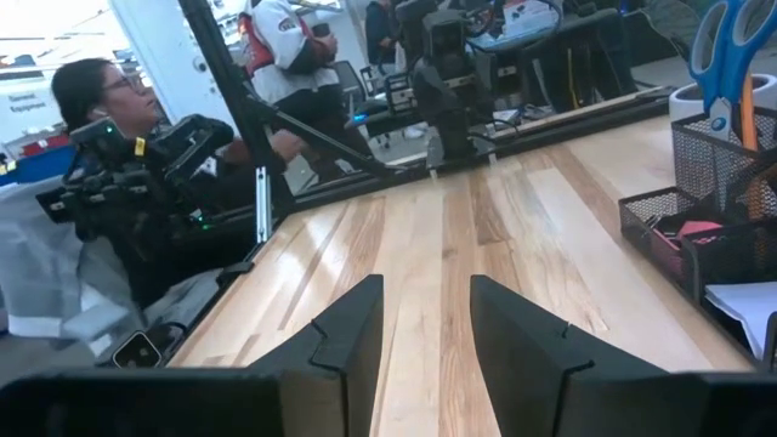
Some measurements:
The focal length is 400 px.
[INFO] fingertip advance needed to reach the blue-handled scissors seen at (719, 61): 0.25 m.
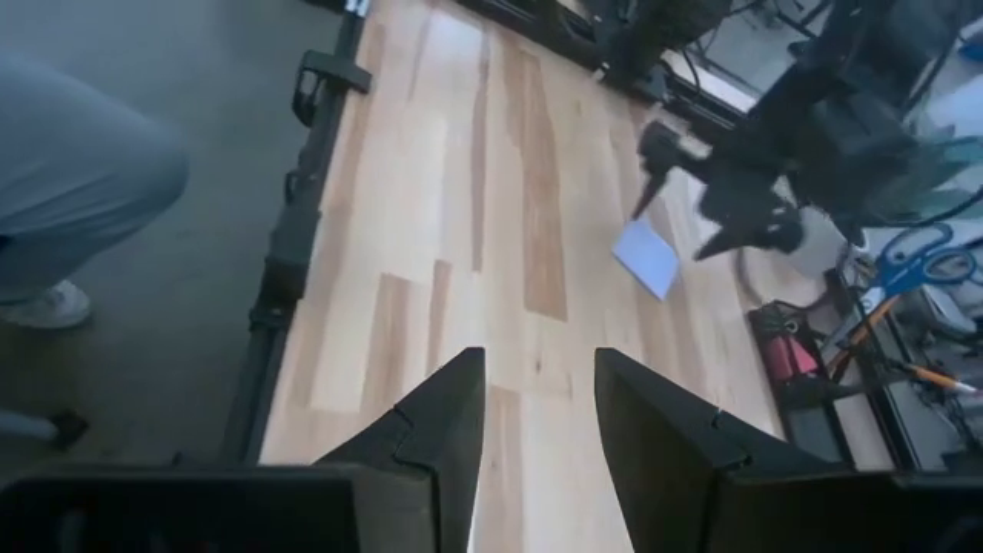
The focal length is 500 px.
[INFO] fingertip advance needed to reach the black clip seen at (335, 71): 0.39 m.
